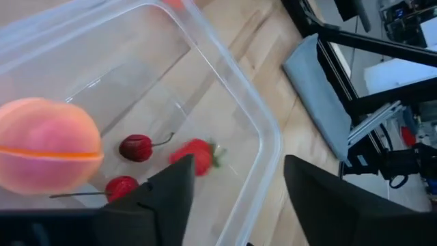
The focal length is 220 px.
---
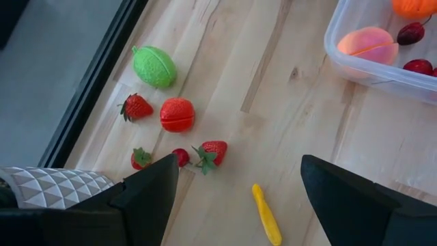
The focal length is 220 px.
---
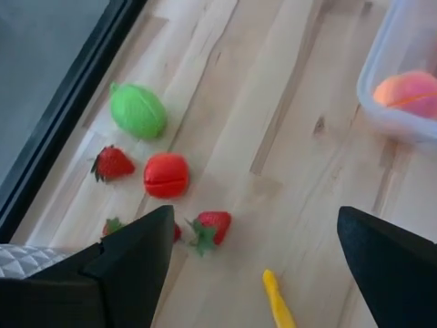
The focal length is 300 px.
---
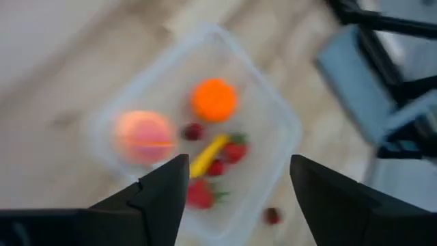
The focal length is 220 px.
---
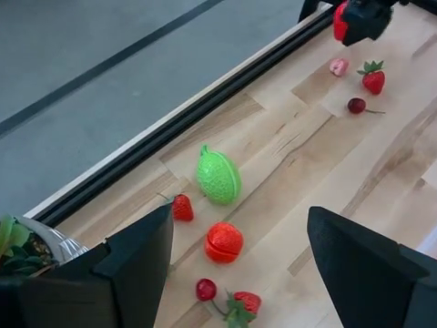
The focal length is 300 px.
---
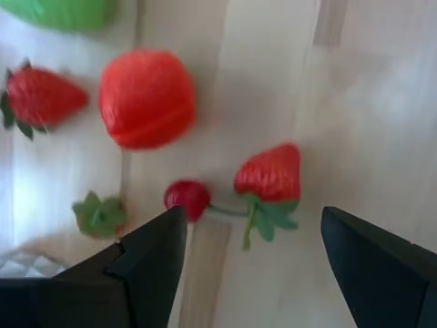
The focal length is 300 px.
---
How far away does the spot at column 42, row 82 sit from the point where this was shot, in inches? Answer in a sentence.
Along the camera's viewing axis, the spot at column 42, row 82 is 6.1 inches out.

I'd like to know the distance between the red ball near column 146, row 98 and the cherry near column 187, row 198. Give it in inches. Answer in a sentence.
The actual distance between the red ball near column 146, row 98 and the cherry near column 187, row 198 is close to 2.0 inches.

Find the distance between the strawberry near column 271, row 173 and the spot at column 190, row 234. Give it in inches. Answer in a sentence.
The Euclidean distance from the strawberry near column 271, row 173 to the spot at column 190, row 234 measures 2.8 inches.

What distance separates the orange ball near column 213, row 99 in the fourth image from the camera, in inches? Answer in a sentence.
The orange ball near column 213, row 99 in the fourth image has a depth from the camera of 9.5 inches.

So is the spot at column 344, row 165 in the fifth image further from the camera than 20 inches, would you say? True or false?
false

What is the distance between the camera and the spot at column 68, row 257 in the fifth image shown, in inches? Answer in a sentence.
From the lens, the spot at column 68, row 257 in the fifth image shown is about 9.3 inches away.

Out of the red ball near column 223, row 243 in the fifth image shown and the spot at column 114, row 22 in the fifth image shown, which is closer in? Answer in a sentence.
Between the red ball near column 223, row 243 in the fifth image shown and the spot at column 114, row 22 in the fifth image shown, the one more in the foreground is the red ball near column 223, row 243 in the fifth image shown.

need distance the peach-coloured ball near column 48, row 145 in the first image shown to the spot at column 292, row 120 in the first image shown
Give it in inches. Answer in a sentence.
Taking depth into account, the peach-coloured ball near column 48, row 145 in the first image shown and the spot at column 292, row 120 in the first image shown are 12.8 inches apart.

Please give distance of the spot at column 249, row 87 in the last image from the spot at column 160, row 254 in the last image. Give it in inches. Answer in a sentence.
The estimated distance from the spot at column 160, row 254 in the last image to the spot at column 249, row 87 in the last image is 3.9 inches.

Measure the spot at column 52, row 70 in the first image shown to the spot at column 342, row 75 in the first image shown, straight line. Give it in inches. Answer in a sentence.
The spot at column 342, row 75 in the first image shown lies at a distance from the spot at column 52, row 70 in the first image shown of about 21.3 inches.

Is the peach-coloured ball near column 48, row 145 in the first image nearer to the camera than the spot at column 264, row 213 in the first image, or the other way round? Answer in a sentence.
Between the spot at column 264, row 213 in the first image and the peach-coloured ball near column 48, row 145 in the first image, the one more in the foreground is the peach-coloured ball near column 48, row 145 in the first image.

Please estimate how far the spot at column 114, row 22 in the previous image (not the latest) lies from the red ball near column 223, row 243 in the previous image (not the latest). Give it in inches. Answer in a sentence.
A straight line from the spot at column 114, row 22 in the previous image (not the latest) to the red ball near column 223, row 243 in the previous image (not the latest) would be 74.9 inches long.

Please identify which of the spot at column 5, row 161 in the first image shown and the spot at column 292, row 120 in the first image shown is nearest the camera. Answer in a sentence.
Looking at the spot at column 5, row 161 in the first image shown and the spot at column 292, row 120 in the first image shown, the camera sits closer to the spot at column 5, row 161 in the first image shown.

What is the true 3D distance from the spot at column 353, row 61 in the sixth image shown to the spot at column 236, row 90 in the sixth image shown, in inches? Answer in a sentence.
The spot at column 353, row 61 in the sixth image shown and the spot at column 236, row 90 in the sixth image shown sit about 2.2 inches from each other.

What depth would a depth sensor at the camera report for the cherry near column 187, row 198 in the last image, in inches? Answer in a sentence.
The cherry near column 187, row 198 in the last image is at a depth of 5.8 inches.

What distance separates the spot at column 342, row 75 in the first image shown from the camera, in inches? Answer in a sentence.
Relative to the camera, the spot at column 342, row 75 in the first image shown sits at a depth of 20.1 inches.

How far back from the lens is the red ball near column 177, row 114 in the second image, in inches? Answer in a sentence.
The photo places the red ball near column 177, row 114 in the second image at a depth of 10.5 inches.

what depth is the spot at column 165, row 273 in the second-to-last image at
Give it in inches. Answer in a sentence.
Relative to the camera, the spot at column 165, row 273 in the second-to-last image sits at a depth of 3.7 inches.

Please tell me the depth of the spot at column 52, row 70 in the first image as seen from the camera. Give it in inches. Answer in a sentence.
Looking through the camera, the spot at column 52, row 70 in the first image is about 6.1 inches away.

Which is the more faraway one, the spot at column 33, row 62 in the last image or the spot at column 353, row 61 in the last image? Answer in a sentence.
Of the spot at column 33, row 62 in the last image and the spot at column 353, row 61 in the last image, the camera is farther from the spot at column 33, row 62 in the last image.

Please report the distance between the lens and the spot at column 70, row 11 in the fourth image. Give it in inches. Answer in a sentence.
Along the camera's viewing axis, the spot at column 70, row 11 in the fourth image is 8.5 inches out.

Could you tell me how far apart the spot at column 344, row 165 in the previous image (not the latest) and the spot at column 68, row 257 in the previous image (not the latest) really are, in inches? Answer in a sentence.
Between the spot at column 344, row 165 in the previous image (not the latest) and the spot at column 68, row 257 in the previous image (not the latest), the distance is 13.7 inches.

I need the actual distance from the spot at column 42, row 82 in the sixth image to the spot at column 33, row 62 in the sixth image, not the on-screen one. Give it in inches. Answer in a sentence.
distance from the spot at column 42, row 82 in the sixth image to the spot at column 33, row 62 in the sixth image is roughly 1.5 inches

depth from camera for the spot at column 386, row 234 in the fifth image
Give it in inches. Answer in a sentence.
The distance between the lens and the spot at column 386, row 234 in the fifth image is 14.2 inches.

